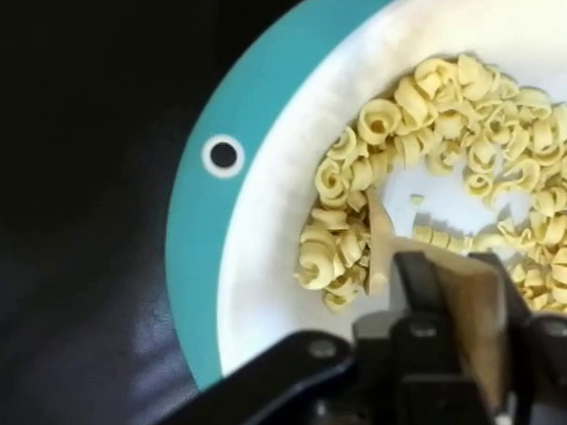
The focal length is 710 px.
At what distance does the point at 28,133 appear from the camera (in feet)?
1.34

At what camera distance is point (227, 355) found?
0.631 ft

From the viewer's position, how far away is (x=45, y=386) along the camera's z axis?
0.45 meters

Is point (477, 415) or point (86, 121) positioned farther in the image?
point (86, 121)

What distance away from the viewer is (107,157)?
41.4 centimetres

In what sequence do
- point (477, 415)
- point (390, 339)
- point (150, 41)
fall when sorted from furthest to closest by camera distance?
1. point (150, 41)
2. point (390, 339)
3. point (477, 415)

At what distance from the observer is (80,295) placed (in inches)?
17.17

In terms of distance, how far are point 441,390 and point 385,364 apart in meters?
0.02

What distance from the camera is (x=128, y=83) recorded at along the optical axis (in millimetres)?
403

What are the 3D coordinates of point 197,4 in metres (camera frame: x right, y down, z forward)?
(-0.046, -0.113, 0.395)

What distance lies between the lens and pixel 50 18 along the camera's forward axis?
392 millimetres

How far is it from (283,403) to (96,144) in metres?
0.33

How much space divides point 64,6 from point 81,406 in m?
0.24

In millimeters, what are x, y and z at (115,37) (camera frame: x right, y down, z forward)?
(-91, -95, 397)

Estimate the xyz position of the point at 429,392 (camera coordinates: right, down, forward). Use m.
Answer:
(0.021, 0.026, 0.100)

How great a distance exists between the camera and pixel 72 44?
396 millimetres

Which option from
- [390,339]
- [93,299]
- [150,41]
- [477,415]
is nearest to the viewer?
[477,415]

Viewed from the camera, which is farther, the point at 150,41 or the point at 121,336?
the point at 121,336

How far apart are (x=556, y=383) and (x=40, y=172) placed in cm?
35.9

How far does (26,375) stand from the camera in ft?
1.47

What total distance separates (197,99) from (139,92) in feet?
0.10

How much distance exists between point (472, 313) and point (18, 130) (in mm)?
332
